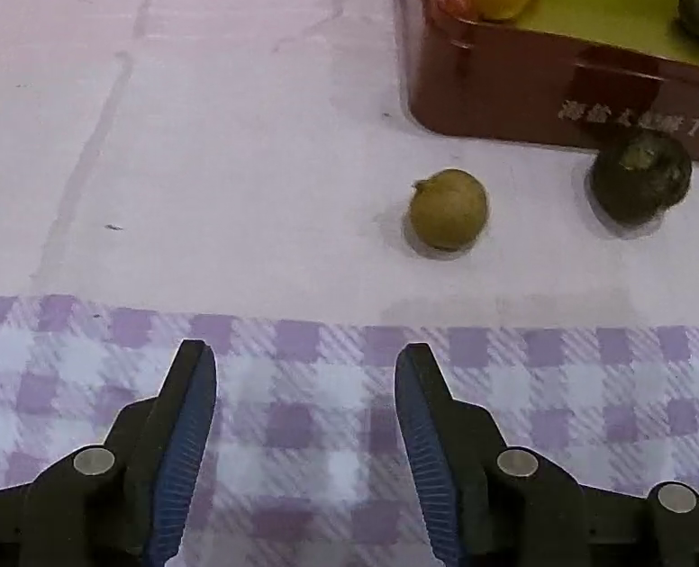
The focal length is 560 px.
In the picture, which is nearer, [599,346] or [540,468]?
[540,468]

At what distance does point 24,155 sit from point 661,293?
0.246 metres

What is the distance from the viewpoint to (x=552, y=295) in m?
0.176

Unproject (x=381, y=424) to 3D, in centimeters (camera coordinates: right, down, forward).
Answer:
(0.9, 4.0, 15.5)

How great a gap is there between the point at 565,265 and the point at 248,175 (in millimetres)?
115

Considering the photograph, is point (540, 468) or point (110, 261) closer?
point (540, 468)

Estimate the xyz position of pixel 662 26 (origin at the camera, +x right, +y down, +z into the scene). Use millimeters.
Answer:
(182, -137, 253)

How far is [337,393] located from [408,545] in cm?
4.9

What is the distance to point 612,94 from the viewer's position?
6.98 inches

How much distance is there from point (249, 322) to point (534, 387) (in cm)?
8.9

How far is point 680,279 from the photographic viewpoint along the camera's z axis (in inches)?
7.17

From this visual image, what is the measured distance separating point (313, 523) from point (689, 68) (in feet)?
0.635

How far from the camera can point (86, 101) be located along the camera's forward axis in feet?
0.654

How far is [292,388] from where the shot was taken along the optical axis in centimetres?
15.7

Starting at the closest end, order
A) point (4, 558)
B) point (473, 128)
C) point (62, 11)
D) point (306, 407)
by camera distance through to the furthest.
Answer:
point (4, 558) → point (306, 407) → point (473, 128) → point (62, 11)

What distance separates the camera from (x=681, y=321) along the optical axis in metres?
0.174

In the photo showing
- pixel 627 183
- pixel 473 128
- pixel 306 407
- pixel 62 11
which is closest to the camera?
pixel 306 407

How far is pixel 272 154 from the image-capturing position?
19.3 cm

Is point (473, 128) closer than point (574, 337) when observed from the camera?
No

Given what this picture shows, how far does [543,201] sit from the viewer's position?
0.192 meters

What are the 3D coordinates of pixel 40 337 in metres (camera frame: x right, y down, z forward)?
(-0.096, 0.020, 0.155)

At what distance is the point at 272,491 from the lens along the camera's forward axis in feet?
0.472

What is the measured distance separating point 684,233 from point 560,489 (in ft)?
0.525
